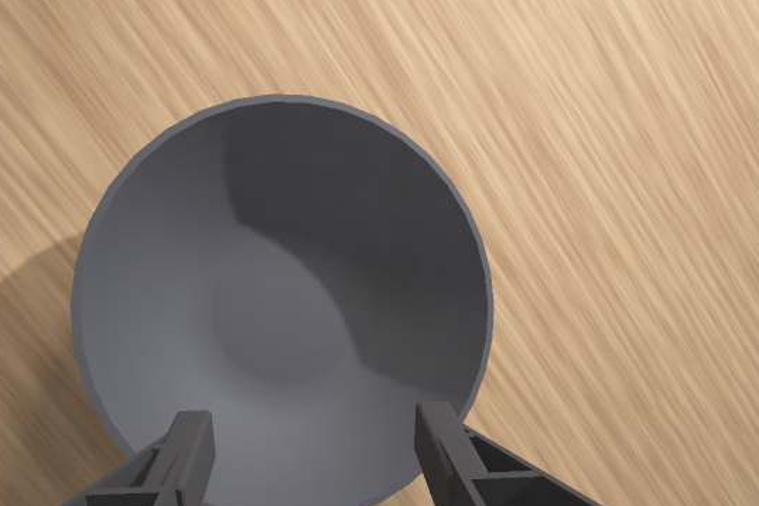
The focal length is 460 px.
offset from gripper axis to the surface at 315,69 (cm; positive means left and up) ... [+0, +11]
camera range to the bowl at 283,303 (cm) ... 21
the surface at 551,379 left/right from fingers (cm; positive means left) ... -13
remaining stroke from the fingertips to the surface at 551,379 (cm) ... 11
